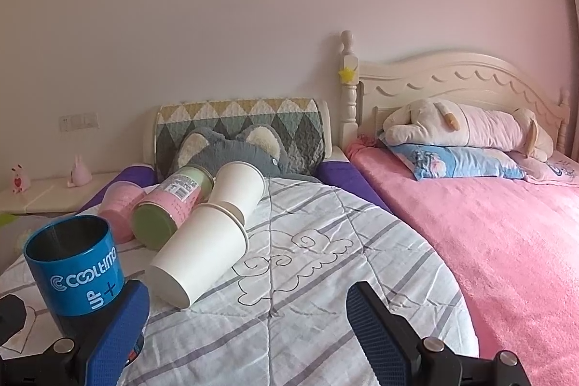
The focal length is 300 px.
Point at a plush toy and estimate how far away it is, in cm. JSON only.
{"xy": [427, 121], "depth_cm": 98.5}
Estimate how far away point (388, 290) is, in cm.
25.6
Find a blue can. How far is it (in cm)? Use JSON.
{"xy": [57, 247], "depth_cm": 19.1}
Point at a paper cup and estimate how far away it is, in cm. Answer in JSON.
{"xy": [213, 241], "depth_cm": 27.0}
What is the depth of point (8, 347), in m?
0.19
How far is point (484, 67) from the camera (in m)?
1.03
